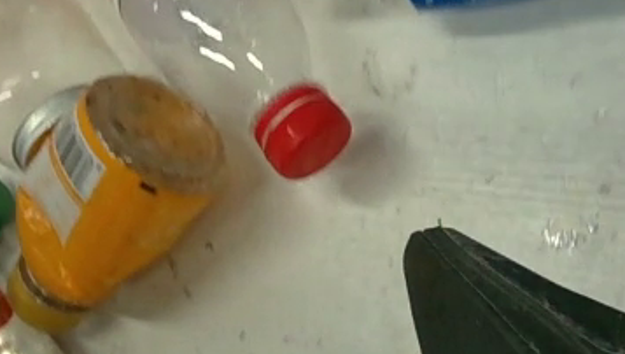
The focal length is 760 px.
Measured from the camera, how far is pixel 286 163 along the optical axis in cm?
26.9

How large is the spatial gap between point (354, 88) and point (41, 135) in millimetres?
128

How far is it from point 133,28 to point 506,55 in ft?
0.475

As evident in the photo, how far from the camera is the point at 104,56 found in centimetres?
32.4

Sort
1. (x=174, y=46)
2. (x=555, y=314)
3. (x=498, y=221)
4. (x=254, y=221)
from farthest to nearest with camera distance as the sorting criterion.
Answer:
(x=254, y=221) > (x=174, y=46) > (x=498, y=221) > (x=555, y=314)

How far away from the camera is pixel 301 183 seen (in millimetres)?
310

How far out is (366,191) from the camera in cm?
29.7

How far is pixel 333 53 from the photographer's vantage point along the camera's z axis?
1.032ft

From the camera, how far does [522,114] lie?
27.6 centimetres

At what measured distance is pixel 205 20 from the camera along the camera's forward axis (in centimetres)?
28.7

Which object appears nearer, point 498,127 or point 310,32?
point 498,127

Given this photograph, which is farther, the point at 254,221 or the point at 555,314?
the point at 254,221

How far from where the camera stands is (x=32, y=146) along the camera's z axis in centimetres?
30.1

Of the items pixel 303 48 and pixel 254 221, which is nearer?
pixel 303 48

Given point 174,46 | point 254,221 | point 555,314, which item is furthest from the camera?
point 254,221

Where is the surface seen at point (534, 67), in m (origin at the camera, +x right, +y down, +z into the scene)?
(0.077, -0.039, 0.277)

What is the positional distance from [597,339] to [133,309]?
27.3 centimetres

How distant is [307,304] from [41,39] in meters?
0.162

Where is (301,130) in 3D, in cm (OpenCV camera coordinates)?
(-0.4, -1.6, 26.1)

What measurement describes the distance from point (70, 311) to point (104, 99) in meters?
0.101

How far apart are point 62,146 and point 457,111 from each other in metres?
0.146

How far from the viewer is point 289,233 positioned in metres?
0.309

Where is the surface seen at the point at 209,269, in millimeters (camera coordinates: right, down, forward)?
(-45, 39, 323)
